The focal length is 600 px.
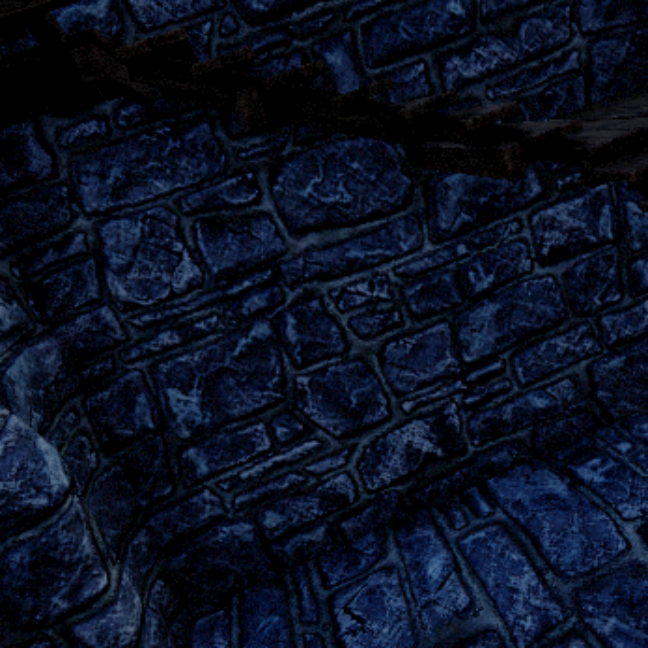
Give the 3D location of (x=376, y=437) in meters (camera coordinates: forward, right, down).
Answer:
(5.95, 0.51, 1.04)

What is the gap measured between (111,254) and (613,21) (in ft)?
16.3

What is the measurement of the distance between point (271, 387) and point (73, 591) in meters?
2.17

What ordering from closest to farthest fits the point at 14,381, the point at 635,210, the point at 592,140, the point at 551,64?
the point at 592,140, the point at 14,381, the point at 551,64, the point at 635,210

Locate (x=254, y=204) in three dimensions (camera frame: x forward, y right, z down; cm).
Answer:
(511, -59, -106)

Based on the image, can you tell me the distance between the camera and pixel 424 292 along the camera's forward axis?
5586 millimetres

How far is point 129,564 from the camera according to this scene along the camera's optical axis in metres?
5.33

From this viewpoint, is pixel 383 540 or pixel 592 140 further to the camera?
pixel 383 540

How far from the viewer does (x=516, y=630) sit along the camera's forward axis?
474 cm

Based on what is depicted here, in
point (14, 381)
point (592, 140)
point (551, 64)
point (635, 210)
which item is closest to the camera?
point (592, 140)

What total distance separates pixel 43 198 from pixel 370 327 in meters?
3.01

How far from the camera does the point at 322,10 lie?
4696 mm

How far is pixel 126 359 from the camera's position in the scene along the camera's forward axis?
536 centimetres

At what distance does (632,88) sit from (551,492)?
12.6 ft

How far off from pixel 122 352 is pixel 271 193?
1887 mm

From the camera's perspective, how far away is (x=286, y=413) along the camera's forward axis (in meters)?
5.73

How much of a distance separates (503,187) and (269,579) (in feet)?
14.3

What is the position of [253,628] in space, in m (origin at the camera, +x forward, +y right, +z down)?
(5.75, -0.61, 2.60)

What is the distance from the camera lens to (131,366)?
538 cm

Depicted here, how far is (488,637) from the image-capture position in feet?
15.7

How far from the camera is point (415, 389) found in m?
5.86

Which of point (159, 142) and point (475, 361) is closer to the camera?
point (159, 142)
